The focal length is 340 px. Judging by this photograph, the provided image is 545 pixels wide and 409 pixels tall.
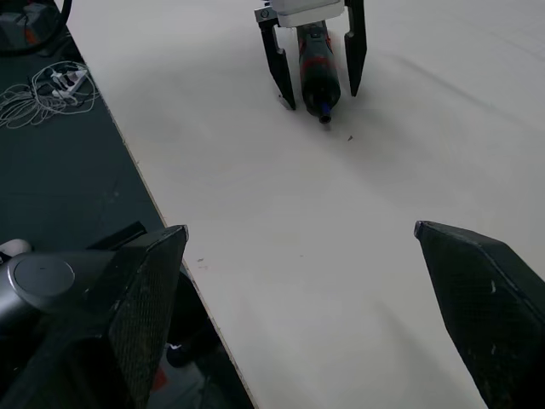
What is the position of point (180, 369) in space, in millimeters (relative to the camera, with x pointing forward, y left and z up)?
(907, 237, -442)

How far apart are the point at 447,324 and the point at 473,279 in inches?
0.66

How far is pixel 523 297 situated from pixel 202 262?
18.5 centimetres

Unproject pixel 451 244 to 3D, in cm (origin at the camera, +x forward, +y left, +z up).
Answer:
(8.3, -4.6, -1.0)

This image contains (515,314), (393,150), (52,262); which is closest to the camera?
(515,314)

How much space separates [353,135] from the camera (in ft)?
0.910

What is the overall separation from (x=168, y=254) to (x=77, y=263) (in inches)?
14.27

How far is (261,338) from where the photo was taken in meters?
0.192

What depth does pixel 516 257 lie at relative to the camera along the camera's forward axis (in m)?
0.070

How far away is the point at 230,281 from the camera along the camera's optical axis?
0.213 metres

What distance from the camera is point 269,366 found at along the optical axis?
0.601 ft

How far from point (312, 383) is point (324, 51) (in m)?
0.260

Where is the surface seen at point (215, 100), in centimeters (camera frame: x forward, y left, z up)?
(31.0, 4.9, 9.8)

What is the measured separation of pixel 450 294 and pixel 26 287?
38.4cm

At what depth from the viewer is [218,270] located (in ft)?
0.714

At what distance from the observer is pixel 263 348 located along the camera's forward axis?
0.189 metres

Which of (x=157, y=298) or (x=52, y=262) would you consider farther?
(x=52, y=262)

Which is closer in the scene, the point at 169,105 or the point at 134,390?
the point at 134,390

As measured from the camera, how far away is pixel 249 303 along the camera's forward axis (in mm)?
204

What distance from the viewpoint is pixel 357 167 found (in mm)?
259

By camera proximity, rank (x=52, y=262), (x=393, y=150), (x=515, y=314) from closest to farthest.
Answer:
(x=515, y=314)
(x=393, y=150)
(x=52, y=262)

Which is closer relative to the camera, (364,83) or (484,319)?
(484,319)

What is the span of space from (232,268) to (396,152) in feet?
0.517
